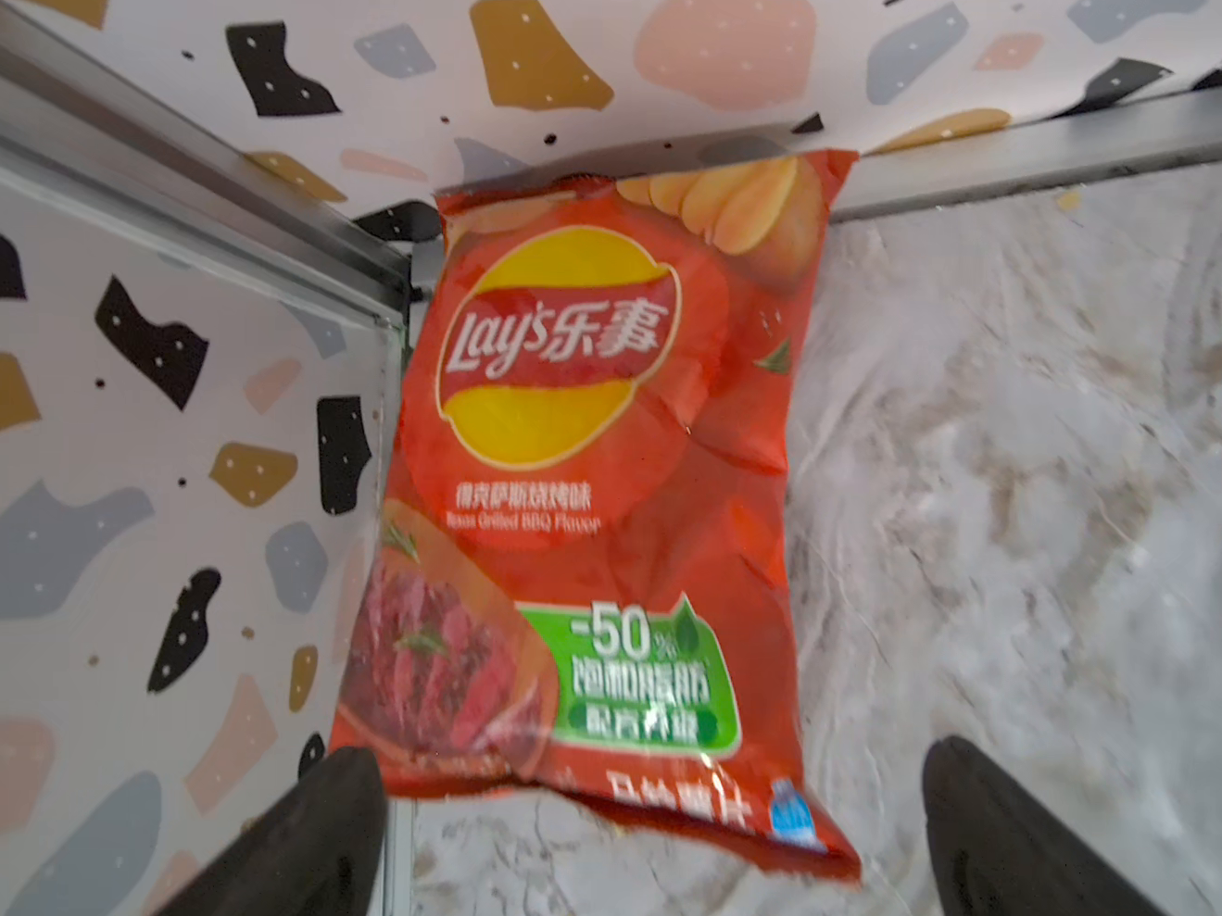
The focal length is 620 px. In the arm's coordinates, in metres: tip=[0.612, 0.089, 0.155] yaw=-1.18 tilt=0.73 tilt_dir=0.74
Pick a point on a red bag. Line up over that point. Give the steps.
Red bag: at (578, 649)
Going straight down, the gripper lands at: (730, 681)
Gap right in the picture ~ -0.039 m
Gap up in the picture ~ 0.006 m
Picture right, in the arm's axes = (cos(yaw), sin(yaw)) = (cos(-1.18), sin(-1.18)) = (0.381, -0.925)
Picture up, in the arm's axes = (-sin(yaw), cos(yaw)) = (0.925, 0.381)
Move = gap right * picture right + gap up * picture up = -0.039 * (0.381, -0.925) + 0.006 * (0.925, 0.381) = (-0.009, 0.038) m
Goal = tip + move = (0.612, 0.089) + (-0.009, 0.038) = (0.603, 0.127) m
Distance to move = sqrt((-0.009)**2 + 0.038**2) = 0.039 m
Lined up before the move (within 0.02 m)? 0.039 >= 0.02, so no
